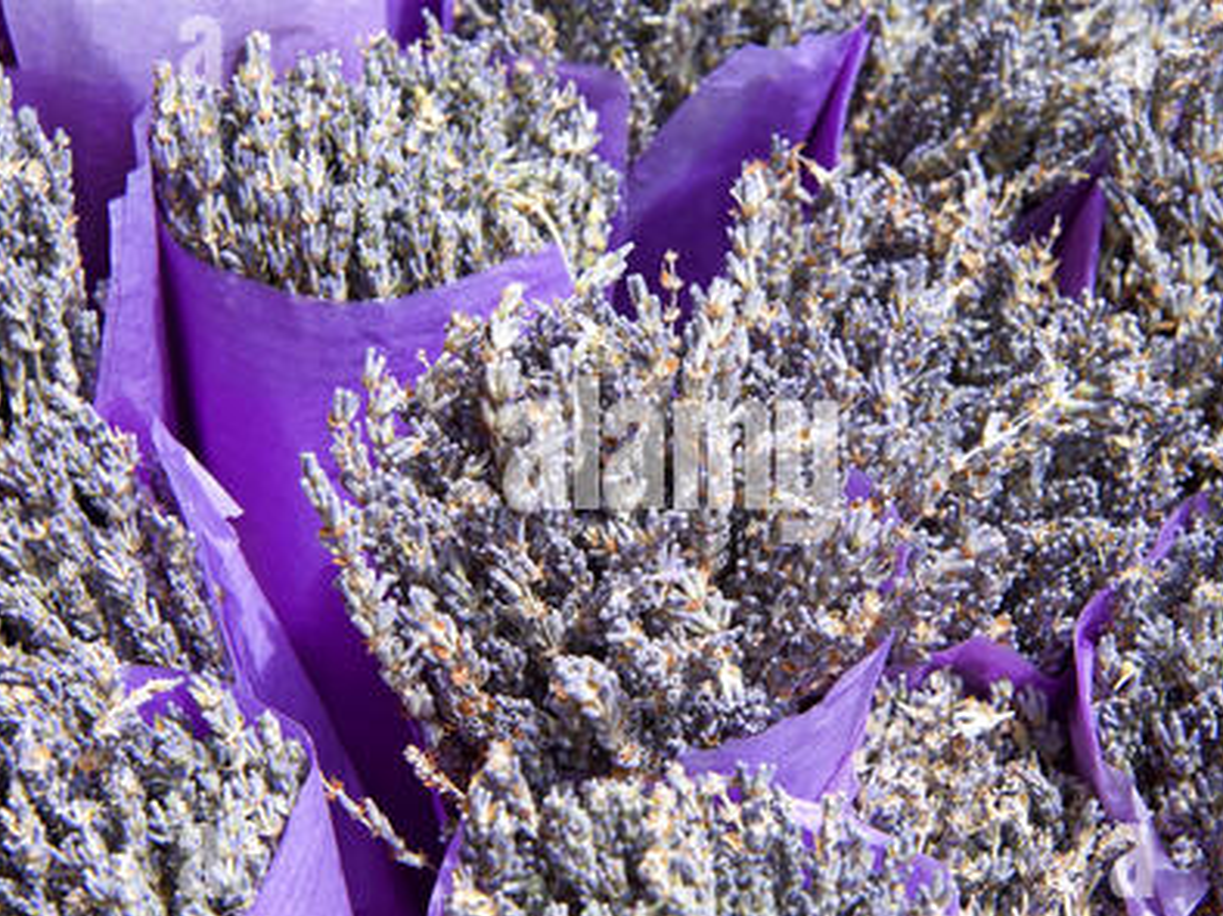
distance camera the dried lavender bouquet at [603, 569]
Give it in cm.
Roughly 53.0 centimetres

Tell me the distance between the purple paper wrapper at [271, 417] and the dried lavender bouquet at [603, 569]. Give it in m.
Roughly 0.107 metres

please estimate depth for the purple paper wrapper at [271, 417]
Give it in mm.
Roughly 571 millimetres

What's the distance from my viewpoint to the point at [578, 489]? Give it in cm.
Roughly 51.5 centimetres

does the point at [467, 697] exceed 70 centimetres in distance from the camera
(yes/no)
No

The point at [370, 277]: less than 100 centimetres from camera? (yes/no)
Yes

